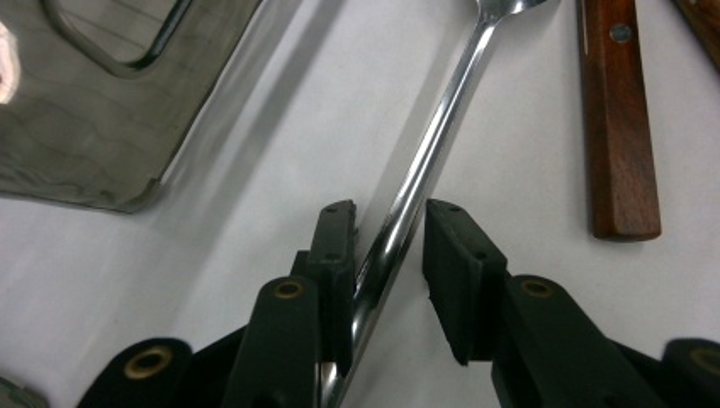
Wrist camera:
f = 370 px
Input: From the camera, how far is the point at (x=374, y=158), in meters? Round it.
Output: approximately 0.12 meters
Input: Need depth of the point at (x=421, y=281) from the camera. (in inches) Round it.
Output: approximately 4 inches
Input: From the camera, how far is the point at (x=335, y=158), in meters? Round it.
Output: approximately 0.12 meters
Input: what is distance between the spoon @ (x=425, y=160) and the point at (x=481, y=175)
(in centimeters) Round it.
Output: approximately 2 centimeters
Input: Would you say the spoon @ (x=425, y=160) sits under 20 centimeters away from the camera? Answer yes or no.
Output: yes
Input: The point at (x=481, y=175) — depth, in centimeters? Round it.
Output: approximately 11 centimeters
